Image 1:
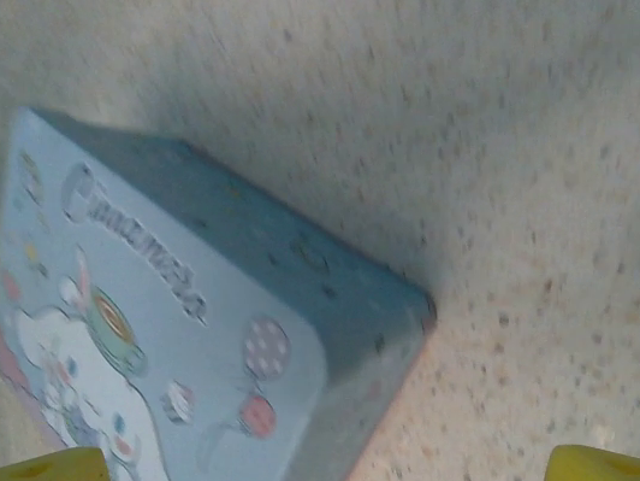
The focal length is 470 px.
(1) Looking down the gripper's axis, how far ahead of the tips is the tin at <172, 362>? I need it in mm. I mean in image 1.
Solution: Moving straight along its axis, the tool tip reaches the level of the tin at <172, 362> after 53 mm.
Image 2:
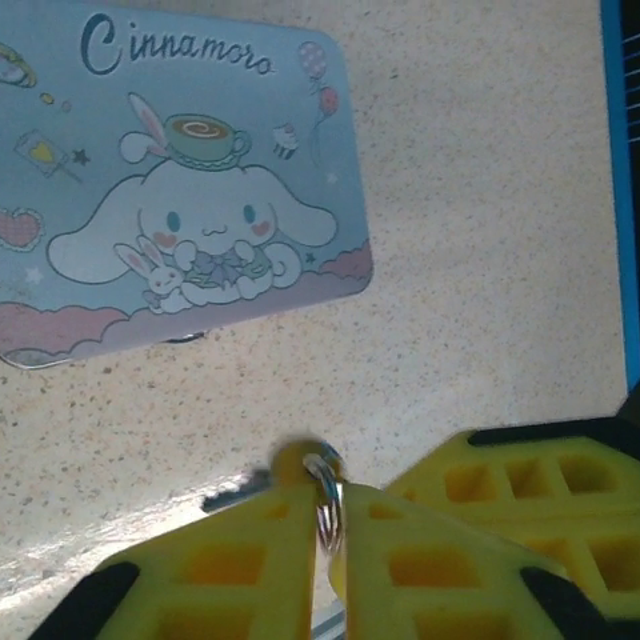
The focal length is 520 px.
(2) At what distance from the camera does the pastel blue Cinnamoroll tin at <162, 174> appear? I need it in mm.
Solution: In this image, the depth of the pastel blue Cinnamoroll tin at <162, 174> is roughly 205 mm.
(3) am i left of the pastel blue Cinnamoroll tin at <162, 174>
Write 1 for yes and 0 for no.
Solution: 0
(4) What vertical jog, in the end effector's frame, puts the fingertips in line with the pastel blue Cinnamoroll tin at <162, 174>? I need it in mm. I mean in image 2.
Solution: In the wrist camera image, the vertical offset of the pastel blue Cinnamoroll tin at <162, 174> from the gripper's pointing line is 31 mm up.
